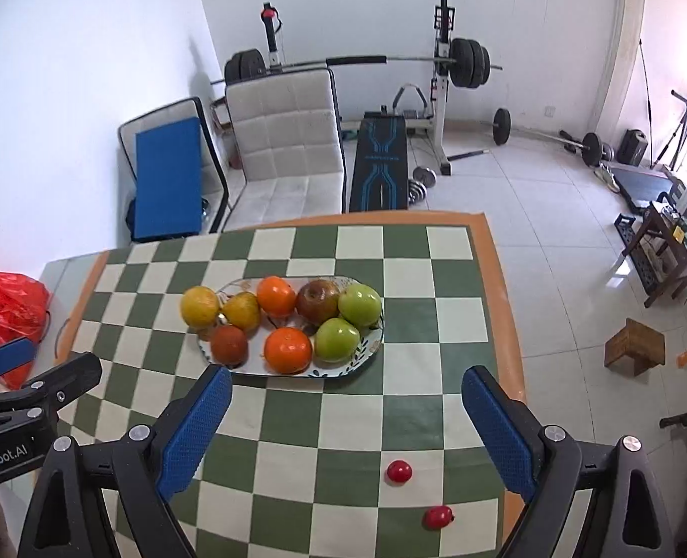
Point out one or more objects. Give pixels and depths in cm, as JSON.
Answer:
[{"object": "oval plate", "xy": [371, 348], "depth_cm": 39.5}, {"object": "table", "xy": [453, 383], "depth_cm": 38.0}]

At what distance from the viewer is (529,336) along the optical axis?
43.86 inches

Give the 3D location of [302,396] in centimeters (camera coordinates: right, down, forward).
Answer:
(-5.5, 15.8, 39.1)

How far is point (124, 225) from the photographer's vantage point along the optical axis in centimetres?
104.2

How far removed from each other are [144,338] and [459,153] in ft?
6.81

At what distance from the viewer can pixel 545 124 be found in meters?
1.89

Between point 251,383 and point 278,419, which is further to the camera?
point 251,383

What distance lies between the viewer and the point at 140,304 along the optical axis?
0.50 meters

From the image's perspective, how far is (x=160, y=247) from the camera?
0.59m

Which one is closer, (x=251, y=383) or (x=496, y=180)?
(x=251, y=383)

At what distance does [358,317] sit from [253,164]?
95.7cm

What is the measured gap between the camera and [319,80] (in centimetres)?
87.3

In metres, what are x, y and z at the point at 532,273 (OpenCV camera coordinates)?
(0.907, -0.027, 1.287)

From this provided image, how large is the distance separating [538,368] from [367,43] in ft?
6.72

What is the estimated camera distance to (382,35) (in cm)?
150.3

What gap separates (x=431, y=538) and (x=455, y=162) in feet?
6.57

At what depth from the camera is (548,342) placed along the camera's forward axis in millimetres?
1086

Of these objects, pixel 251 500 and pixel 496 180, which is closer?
pixel 251 500
